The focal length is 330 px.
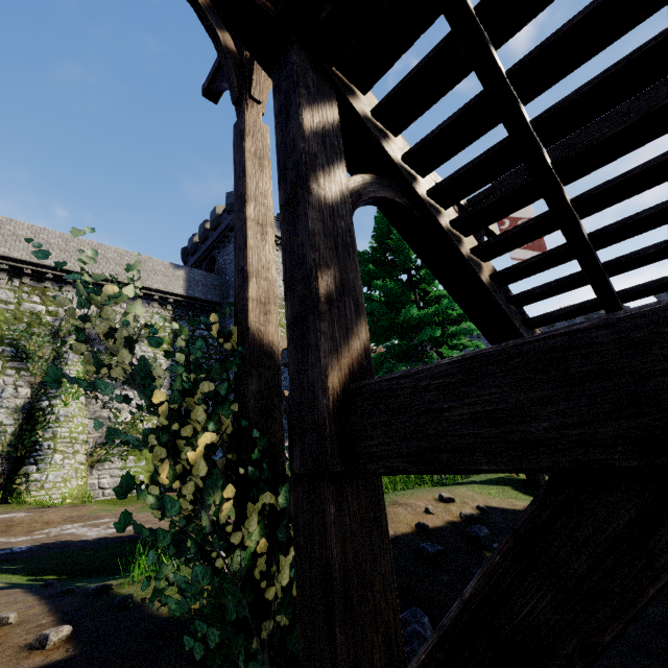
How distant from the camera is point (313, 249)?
1756mm

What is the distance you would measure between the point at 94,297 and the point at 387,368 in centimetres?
806

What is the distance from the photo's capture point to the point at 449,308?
9.10m

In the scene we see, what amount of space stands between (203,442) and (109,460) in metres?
22.7

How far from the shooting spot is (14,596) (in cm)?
429

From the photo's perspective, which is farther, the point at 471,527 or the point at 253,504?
the point at 471,527

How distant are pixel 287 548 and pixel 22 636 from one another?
2.68 meters

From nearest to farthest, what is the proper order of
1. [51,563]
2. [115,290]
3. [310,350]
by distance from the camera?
[310,350]
[115,290]
[51,563]

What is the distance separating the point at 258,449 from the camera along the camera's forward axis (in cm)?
263

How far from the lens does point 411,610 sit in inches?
100

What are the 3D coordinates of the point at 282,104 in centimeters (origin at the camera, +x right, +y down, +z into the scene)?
(-35, -154, 225)

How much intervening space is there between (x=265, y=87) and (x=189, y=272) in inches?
978

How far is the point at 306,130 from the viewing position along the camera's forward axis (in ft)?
6.67

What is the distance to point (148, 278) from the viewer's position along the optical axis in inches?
957

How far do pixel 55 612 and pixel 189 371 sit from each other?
3.49m

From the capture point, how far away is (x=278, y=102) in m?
2.30

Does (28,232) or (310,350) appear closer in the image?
(310,350)

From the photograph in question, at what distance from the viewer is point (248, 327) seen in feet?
9.56

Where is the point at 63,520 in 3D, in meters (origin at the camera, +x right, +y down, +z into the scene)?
(-10.80, 7.43, 13.31)

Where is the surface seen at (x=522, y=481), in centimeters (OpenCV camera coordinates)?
(374, 293, 663)

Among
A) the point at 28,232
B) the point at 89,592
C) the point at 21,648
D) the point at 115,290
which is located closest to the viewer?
the point at 115,290

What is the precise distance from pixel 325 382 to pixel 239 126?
11.5ft
